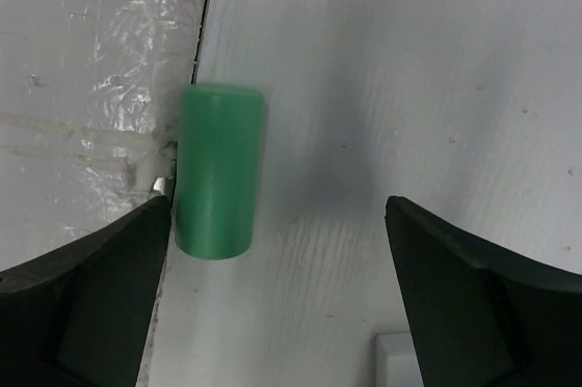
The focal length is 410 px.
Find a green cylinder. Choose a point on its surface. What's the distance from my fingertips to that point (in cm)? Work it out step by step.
Where the fingertips would meet: at (280, 195), depth ~ 14.9 cm
Green cylinder: at (221, 119), depth ~ 13.2 cm
Ahead = object depth - fingertip depth = 13.2 - 14.9 = -1.7 cm
Right of the fingertips ~ -1.9 cm
Down from the fingertips ~ -2.7 cm
Total distance = sqrt(ahead**2 + right**2 + down**2) = sqrt((-1.7)**2 + (-1.9)**2 + (-2.7)**2) = 3.7 cm
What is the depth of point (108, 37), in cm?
14.3
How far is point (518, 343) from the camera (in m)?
0.068
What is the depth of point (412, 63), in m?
0.157
